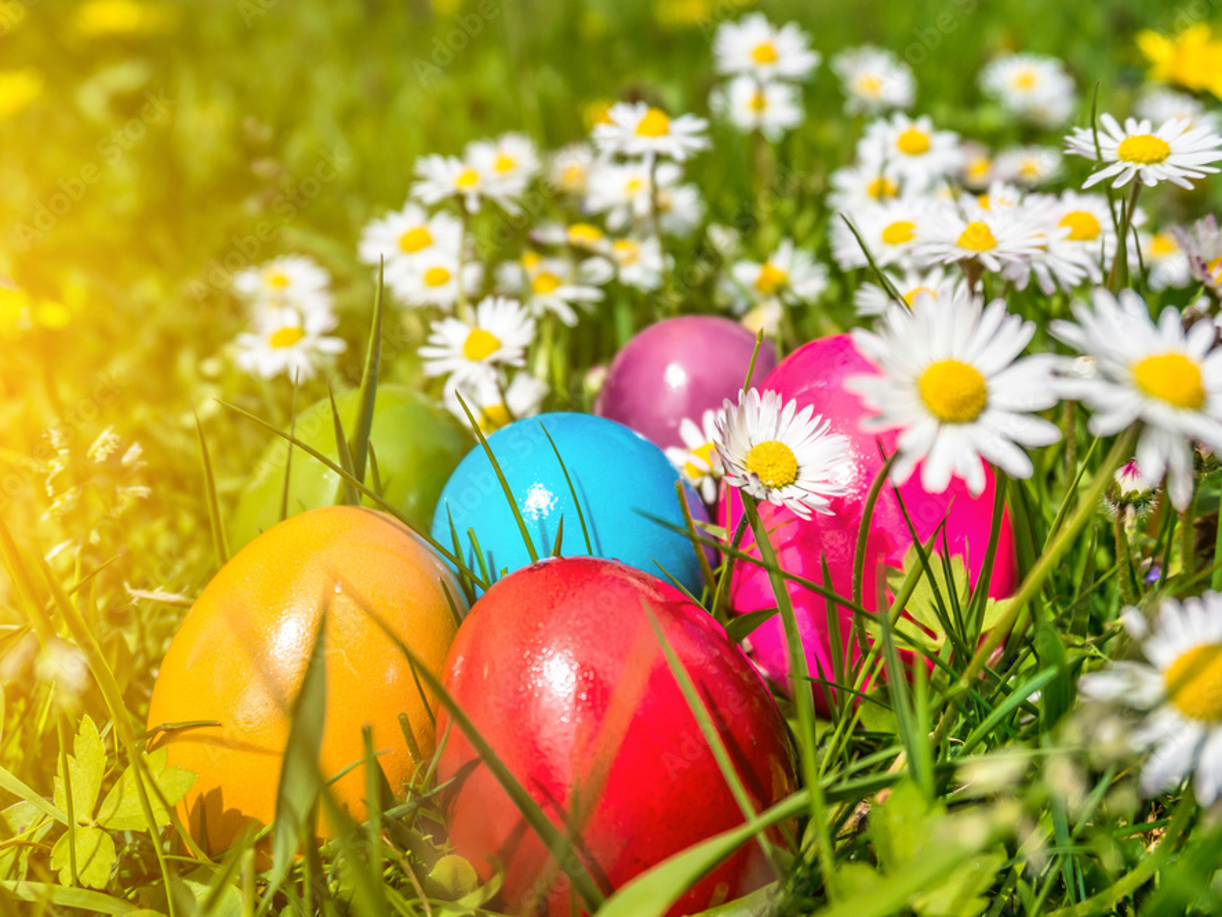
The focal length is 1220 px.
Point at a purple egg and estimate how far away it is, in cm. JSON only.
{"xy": [679, 374], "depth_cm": 24.4}
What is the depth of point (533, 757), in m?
0.162
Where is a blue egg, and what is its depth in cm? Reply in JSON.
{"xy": [551, 505], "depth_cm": 20.7}
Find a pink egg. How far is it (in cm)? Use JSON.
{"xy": [843, 526], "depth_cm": 19.5}
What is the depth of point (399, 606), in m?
0.183
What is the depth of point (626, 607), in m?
0.171
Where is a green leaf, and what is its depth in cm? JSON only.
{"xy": [301, 757], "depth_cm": 14.1}
